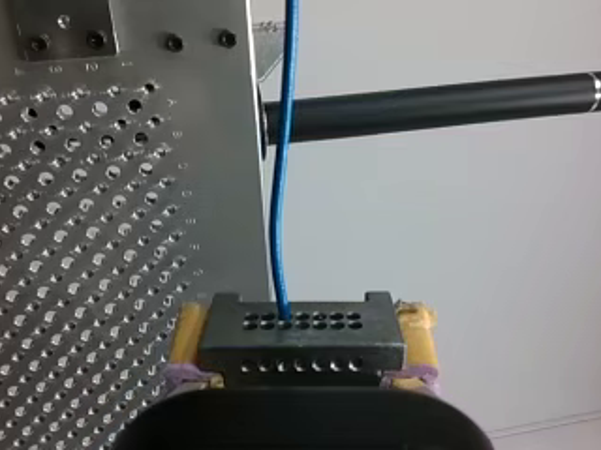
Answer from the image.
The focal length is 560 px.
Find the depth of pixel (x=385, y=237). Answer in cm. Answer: 116.4 cm from the camera.
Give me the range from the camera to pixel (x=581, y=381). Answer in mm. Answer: It's 1475 mm away.
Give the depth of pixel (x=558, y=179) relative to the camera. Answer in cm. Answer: 117.3 cm, roughly.
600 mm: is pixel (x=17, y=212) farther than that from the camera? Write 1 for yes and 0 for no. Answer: 0
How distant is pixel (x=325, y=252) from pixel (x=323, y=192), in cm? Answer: Close to 13.5 cm.
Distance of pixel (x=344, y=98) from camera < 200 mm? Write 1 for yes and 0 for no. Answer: 0
